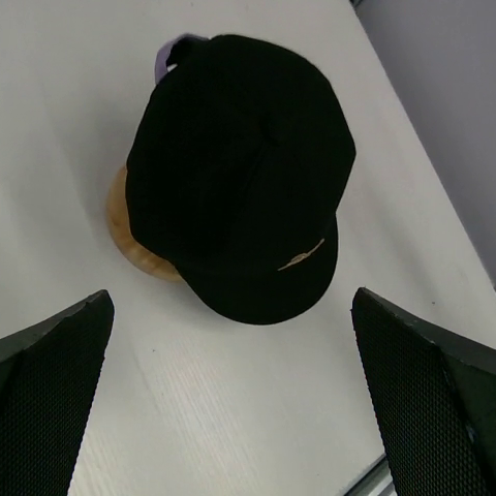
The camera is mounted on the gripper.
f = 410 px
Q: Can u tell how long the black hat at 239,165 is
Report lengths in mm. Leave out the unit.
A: 224
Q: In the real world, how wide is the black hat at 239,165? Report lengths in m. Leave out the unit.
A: 0.16
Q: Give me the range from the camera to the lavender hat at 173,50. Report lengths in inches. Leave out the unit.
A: 12
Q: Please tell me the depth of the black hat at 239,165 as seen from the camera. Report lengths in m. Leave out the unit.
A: 0.26
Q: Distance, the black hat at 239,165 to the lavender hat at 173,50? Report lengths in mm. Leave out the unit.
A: 108
